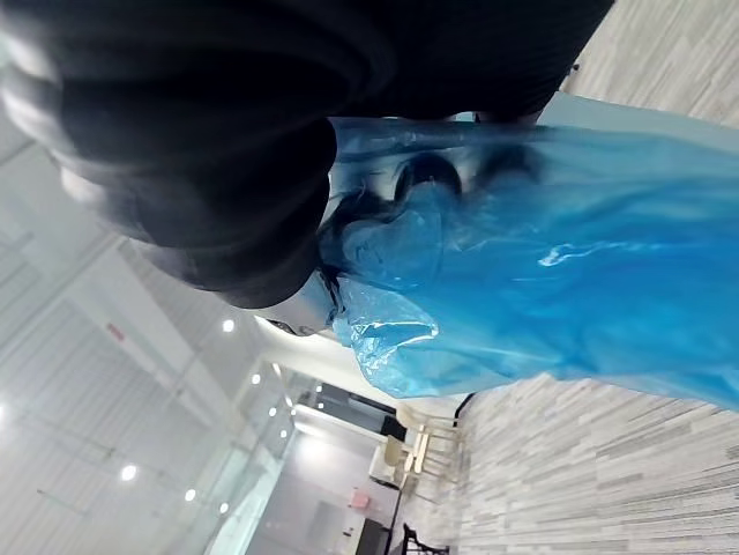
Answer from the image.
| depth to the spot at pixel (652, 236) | 9.9 cm |
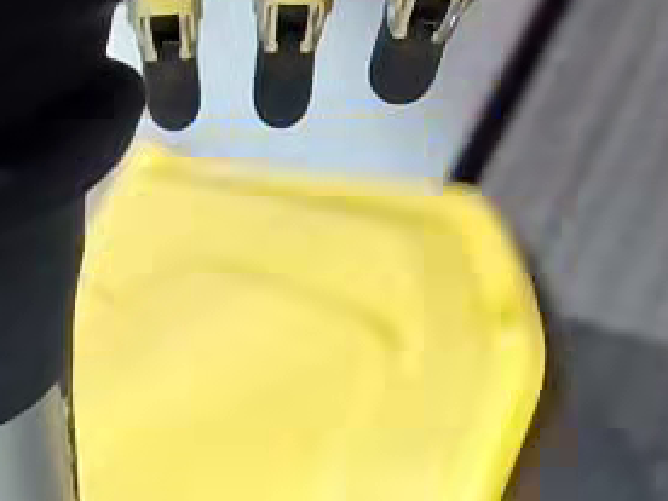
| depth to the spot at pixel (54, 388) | 6.5 cm |
